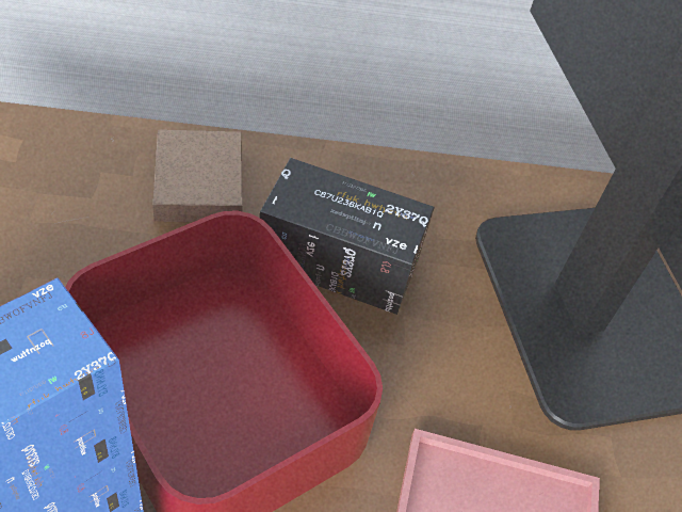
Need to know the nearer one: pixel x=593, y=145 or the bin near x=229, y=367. The bin near x=229, y=367
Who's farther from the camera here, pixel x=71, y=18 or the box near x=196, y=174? Pixel x=71, y=18
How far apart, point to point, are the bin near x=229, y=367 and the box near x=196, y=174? ~19.2 centimeters
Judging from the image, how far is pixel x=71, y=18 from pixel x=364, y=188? ~50.4 centimeters
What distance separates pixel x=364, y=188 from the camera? ~74.0 centimeters
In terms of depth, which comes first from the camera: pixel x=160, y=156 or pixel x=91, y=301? Pixel x=91, y=301
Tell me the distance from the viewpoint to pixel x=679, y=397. ~72.3 centimeters
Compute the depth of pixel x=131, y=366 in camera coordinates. ~68.9 centimeters
